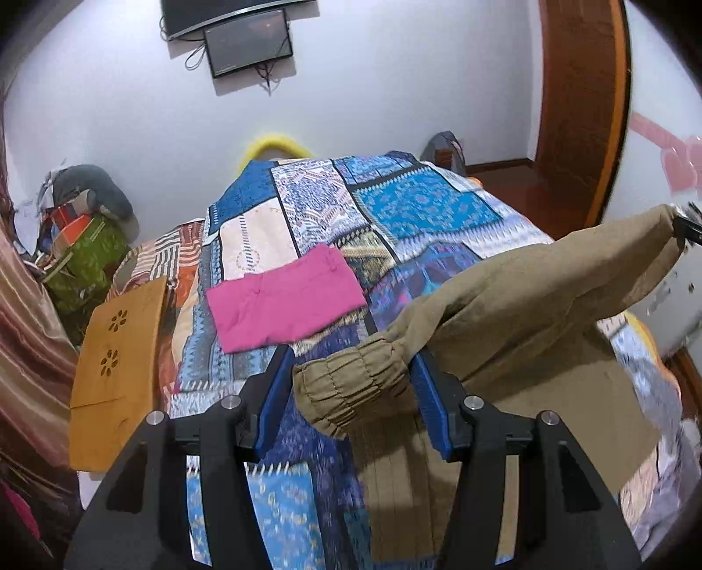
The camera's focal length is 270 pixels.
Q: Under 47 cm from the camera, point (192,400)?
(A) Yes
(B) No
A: (A)
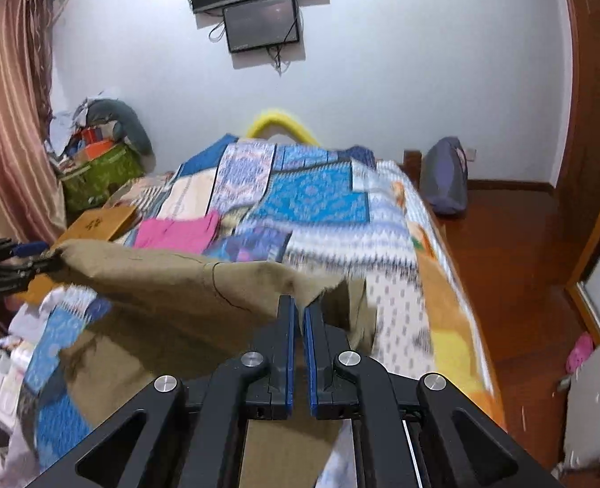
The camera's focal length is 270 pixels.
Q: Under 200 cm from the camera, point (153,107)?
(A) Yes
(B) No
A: (A)
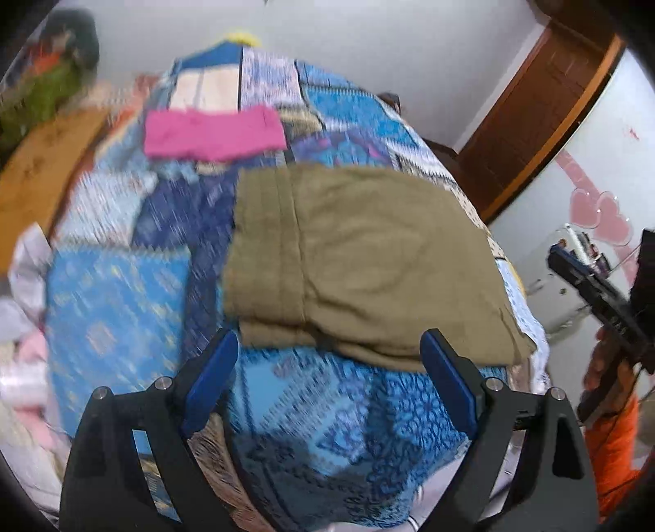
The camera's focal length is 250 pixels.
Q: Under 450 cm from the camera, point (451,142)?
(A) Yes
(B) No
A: (A)
